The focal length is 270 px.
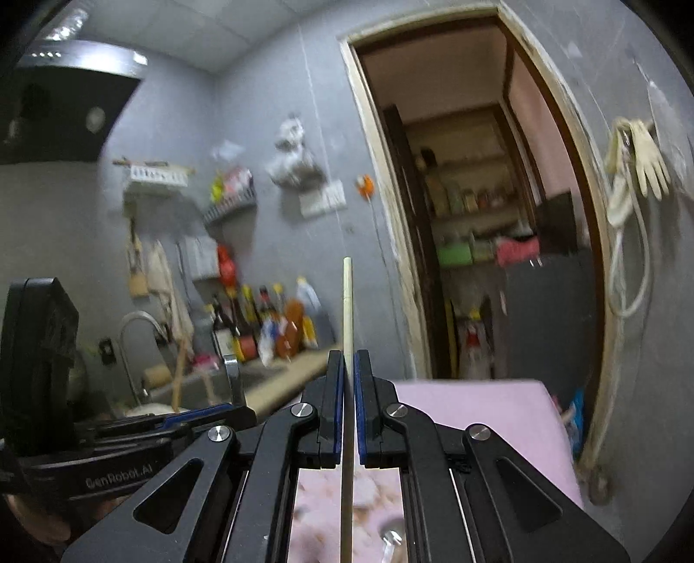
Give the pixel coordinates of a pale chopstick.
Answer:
[347,303]

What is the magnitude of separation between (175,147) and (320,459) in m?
1.303

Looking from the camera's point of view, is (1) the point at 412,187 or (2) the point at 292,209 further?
(1) the point at 412,187

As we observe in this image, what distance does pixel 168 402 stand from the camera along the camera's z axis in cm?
65.0

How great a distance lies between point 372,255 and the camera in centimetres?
84.8

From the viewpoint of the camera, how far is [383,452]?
0.068 metres

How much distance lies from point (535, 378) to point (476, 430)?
1299 mm

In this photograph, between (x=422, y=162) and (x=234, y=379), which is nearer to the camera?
(x=234, y=379)

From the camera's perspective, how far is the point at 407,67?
4.780 ft

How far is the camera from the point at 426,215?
1.687 meters

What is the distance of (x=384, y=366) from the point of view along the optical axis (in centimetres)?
87.8

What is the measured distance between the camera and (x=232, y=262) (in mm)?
1063

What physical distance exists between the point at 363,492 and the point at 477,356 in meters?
1.584

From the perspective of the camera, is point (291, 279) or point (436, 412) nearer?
point (436, 412)

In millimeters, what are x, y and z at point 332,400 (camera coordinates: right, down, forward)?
(-4, 40, 89)

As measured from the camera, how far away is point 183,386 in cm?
73.2

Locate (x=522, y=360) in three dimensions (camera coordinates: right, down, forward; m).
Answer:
(0.819, 0.326, 0.993)

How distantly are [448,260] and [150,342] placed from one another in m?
1.827
